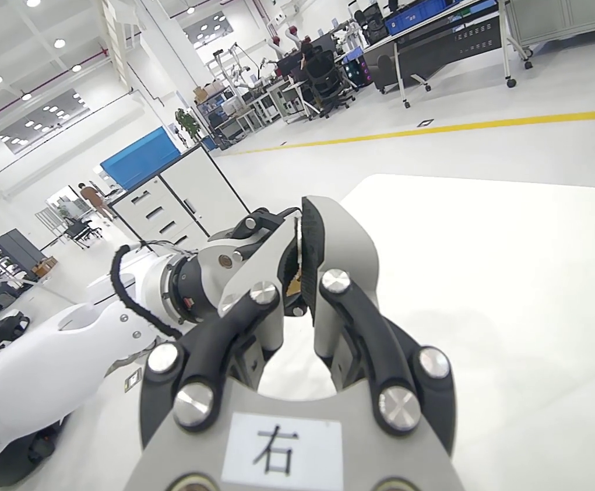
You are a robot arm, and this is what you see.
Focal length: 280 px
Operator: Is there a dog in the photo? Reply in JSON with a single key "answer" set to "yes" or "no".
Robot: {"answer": "no"}
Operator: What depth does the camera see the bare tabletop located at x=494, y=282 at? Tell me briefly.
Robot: Looks like 1.0 feet.
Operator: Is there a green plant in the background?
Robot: Yes, there is a green plant in the background.
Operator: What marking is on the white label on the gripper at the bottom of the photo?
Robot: The label has the black Chinese character 右 on it.
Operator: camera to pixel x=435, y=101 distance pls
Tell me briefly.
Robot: Estimated at 8.3 feet.
